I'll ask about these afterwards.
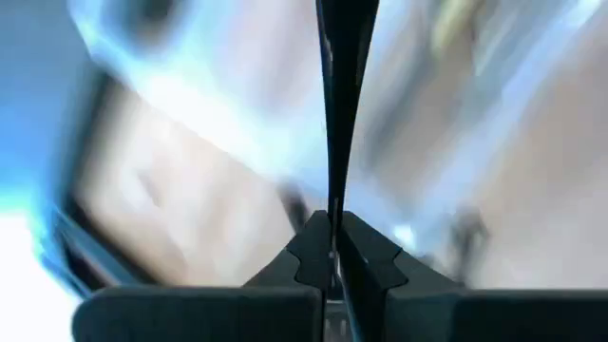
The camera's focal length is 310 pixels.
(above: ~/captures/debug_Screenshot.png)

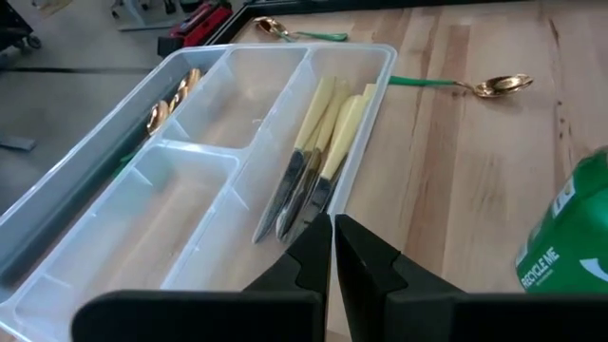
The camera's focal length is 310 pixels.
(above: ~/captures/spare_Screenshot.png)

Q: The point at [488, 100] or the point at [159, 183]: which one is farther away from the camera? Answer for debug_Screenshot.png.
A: the point at [159, 183]
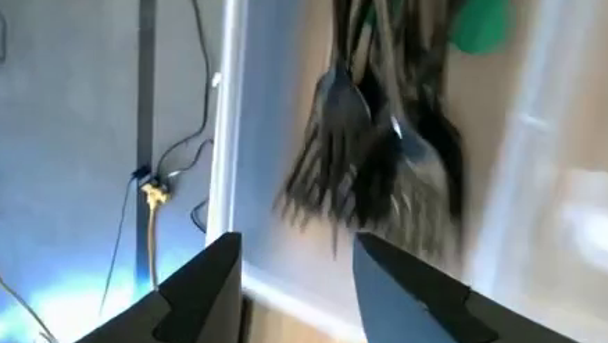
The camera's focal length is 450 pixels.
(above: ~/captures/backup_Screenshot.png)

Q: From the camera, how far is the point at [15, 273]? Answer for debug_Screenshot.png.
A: 40.3 cm
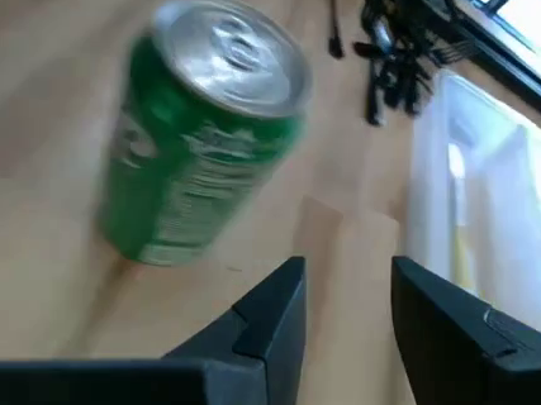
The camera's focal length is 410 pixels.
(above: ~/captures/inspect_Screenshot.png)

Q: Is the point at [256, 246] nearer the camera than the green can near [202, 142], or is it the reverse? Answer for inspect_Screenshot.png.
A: the green can near [202, 142]
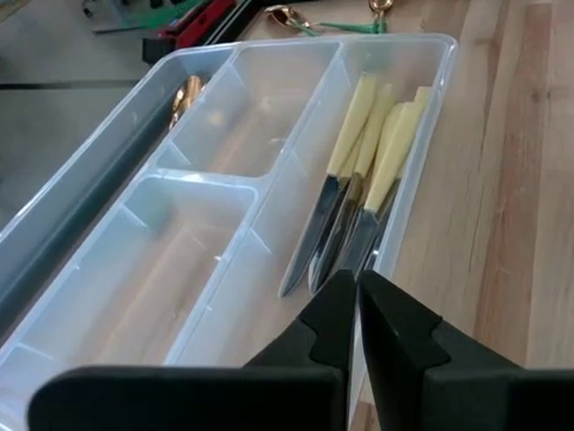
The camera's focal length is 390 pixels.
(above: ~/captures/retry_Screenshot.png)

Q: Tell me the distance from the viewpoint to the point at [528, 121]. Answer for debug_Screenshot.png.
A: 20.7 cm
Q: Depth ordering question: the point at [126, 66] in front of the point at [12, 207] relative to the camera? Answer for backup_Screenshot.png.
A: yes
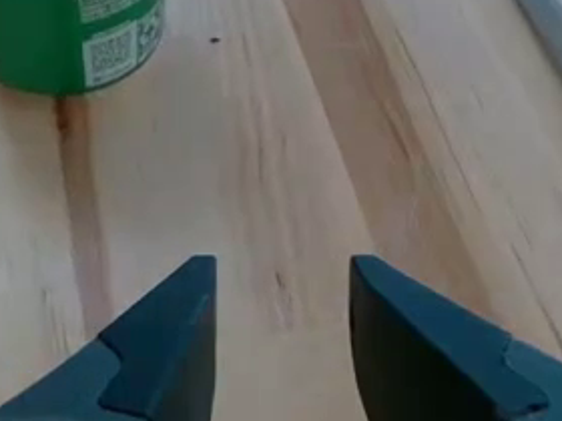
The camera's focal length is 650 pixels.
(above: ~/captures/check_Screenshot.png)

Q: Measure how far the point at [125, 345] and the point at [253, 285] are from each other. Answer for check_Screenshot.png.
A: 11.5 cm
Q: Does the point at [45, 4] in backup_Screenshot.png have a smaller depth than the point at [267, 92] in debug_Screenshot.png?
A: no
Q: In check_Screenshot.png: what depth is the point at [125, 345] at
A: 7.1 cm
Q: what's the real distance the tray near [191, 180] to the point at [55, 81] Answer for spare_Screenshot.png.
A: 332.8 cm
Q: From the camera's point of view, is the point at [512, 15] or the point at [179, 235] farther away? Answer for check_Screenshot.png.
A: the point at [512, 15]
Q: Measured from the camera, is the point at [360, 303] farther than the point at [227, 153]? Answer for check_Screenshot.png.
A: no
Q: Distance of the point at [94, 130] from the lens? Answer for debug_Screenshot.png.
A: 33.6 cm
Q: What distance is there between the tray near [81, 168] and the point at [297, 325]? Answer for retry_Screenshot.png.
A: 40.7 cm
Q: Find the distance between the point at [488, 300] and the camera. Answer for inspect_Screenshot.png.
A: 31.0 cm
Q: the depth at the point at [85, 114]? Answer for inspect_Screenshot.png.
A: 24.5 cm
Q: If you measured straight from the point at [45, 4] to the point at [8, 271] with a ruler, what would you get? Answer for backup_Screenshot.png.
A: 136.0 cm
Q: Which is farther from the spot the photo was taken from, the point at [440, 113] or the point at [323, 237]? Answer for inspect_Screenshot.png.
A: the point at [440, 113]
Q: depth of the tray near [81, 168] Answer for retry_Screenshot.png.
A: 41.3 cm
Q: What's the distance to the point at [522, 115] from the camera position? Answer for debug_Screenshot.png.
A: 20.8 cm
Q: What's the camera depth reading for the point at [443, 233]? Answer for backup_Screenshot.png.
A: 20.8 cm
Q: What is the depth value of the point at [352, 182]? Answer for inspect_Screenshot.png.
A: 31.6 cm
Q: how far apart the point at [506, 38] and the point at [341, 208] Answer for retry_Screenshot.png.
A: 27.1 cm
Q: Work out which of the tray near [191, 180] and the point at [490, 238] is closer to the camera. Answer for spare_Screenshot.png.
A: the point at [490, 238]
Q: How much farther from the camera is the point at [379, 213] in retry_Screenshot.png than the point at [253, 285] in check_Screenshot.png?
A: 10.0 cm
